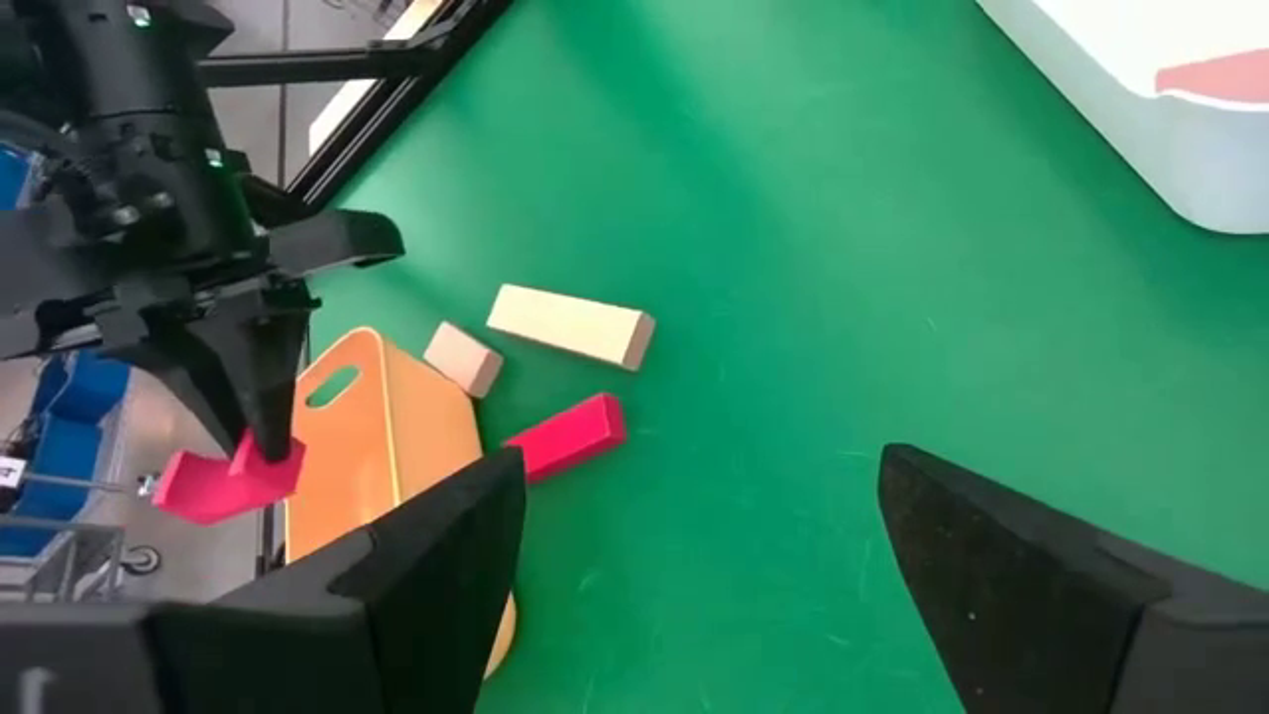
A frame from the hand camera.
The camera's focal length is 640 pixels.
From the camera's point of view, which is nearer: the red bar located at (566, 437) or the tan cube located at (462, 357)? the red bar
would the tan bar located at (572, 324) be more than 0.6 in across yes
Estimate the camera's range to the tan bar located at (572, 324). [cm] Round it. 35 cm
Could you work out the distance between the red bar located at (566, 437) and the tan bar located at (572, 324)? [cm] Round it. 6 cm
